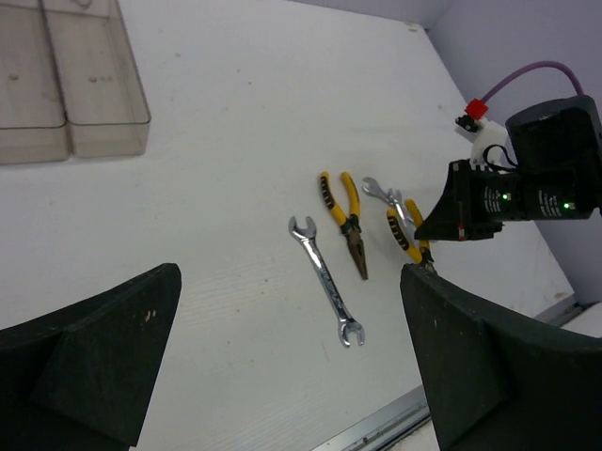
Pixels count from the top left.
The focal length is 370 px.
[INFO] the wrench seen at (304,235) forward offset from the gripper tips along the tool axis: 0.220 meters
